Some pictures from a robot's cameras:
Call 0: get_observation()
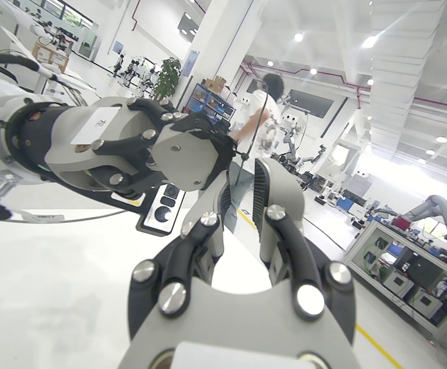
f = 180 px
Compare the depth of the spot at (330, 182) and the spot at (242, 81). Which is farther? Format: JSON {"answer": "spot at (242, 81)"}
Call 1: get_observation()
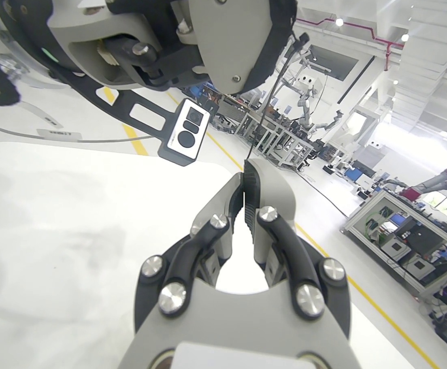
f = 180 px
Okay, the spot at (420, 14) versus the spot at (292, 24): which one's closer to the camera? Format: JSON {"answer": "spot at (292, 24)"}
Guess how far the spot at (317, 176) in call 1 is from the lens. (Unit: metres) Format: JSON {"answer_m": 5.01}
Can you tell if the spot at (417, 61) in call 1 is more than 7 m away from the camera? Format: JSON {"answer": false}
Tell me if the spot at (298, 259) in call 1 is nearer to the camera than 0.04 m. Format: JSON {"answer": false}
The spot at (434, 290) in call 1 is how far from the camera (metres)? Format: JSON {"answer_m": 2.09}
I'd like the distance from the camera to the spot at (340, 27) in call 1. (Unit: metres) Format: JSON {"answer_m": 4.56}
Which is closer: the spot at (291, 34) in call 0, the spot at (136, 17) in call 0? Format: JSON {"answer": "spot at (291, 34) in call 0"}
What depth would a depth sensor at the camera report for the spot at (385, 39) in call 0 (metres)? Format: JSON {"answer_m": 2.90}
